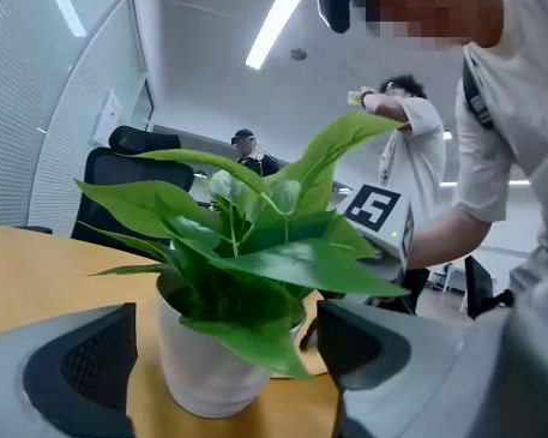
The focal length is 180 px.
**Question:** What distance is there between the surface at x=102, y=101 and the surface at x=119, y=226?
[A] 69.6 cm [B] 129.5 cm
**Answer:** [B]

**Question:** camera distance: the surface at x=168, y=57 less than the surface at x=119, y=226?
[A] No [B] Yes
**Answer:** [A]

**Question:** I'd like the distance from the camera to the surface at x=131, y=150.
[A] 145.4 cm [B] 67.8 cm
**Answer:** [B]

